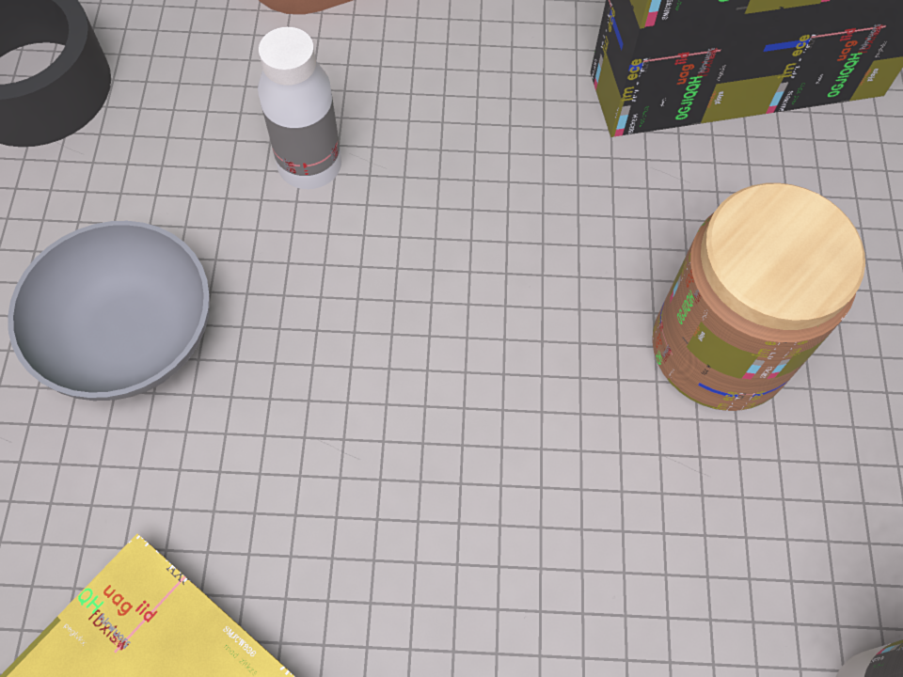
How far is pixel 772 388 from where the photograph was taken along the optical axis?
0.528 m

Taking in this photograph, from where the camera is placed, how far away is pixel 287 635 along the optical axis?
0.501 m

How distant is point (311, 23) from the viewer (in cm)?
67.5

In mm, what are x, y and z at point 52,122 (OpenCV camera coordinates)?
(-256, -138, 615)

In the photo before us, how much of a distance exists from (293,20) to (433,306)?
0.246 meters

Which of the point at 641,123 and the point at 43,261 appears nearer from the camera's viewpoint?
the point at 43,261

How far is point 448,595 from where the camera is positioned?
511 millimetres

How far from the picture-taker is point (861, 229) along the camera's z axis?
61.0cm

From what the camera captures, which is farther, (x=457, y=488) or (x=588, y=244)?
(x=588, y=244)

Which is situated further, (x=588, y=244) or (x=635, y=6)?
(x=588, y=244)

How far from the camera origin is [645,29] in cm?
54.6

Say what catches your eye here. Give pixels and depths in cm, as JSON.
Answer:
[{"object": "bowl", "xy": [109, 310], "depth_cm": 57.4}, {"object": "bottle", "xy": [298, 109], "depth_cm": 54.7}]

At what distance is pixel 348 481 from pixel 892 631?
301 millimetres

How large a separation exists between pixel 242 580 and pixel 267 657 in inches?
2.05

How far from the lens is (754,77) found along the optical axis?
60.7 centimetres

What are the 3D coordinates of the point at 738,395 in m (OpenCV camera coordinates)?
(0.159, 0.031, 0.529)

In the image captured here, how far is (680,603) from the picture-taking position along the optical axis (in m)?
0.511

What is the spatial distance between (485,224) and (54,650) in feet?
1.122
